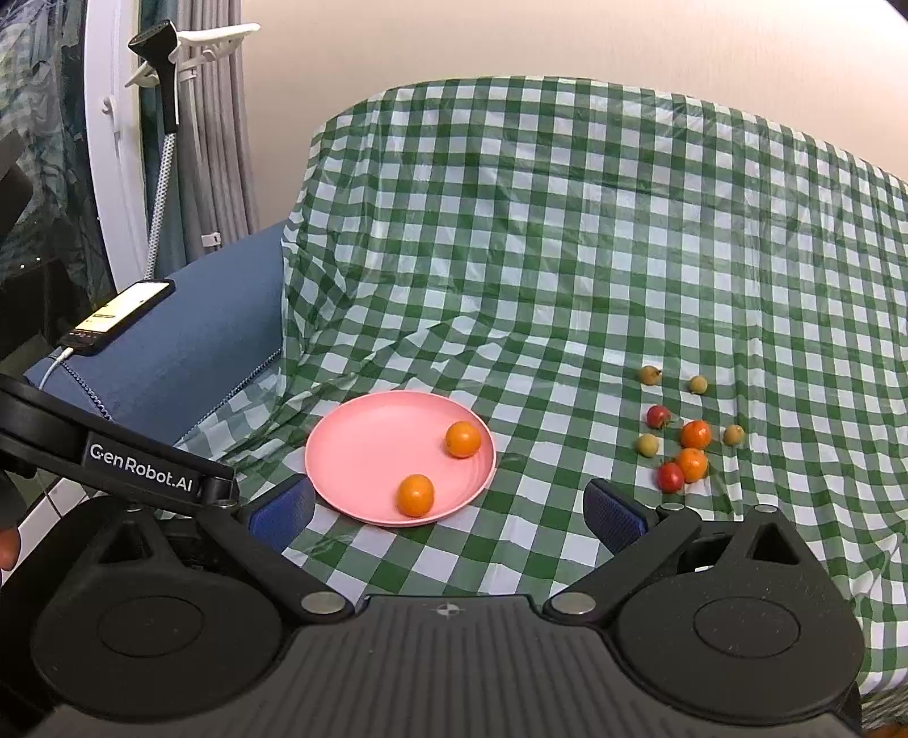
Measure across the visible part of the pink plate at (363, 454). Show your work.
True size ~ 19.7 cm
Opposite edges: (304, 458), (496, 458)
Apparent size = 496 - 304 = 192 px
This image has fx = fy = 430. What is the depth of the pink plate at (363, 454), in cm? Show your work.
Distance from the camera = focal length * true size / apparent size = 430 * 19.7 / 192 = 44.1 cm
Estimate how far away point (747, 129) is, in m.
0.531
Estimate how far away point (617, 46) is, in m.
0.605
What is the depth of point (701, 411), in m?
0.509
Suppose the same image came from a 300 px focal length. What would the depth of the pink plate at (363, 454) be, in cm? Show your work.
Distance from the camera = focal length * true size / apparent size = 300 * 19.7 / 192 = 30.8 cm
